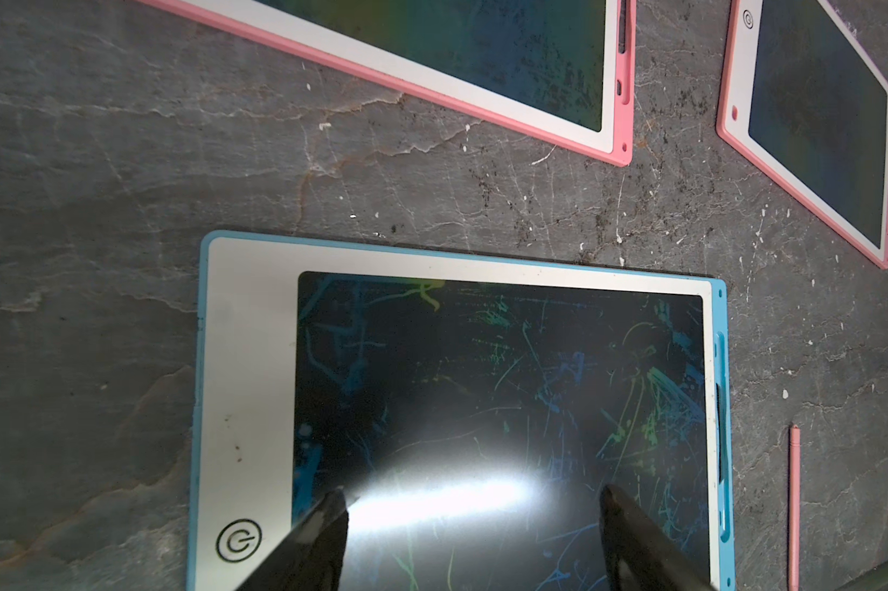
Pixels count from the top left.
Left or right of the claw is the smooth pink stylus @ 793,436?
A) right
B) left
A
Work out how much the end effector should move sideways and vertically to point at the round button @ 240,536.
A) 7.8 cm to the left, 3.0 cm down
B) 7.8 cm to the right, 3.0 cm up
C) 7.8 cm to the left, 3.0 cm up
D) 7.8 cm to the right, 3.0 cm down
A
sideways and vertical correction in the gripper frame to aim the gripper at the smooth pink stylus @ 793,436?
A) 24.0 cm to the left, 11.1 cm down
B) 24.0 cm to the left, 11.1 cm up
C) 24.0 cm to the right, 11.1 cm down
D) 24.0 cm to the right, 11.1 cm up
C
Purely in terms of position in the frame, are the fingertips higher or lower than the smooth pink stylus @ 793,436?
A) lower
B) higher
A
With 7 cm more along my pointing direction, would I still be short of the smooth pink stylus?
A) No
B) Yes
B
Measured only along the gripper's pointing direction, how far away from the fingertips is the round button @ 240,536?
1.4 cm
